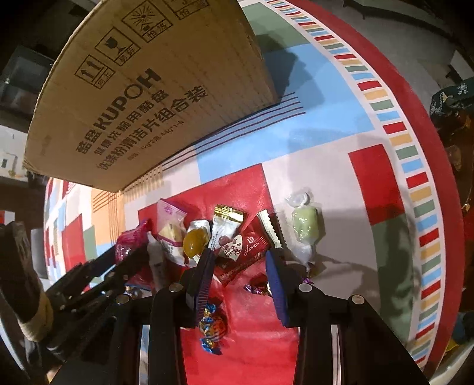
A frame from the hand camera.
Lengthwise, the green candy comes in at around 28 mm.
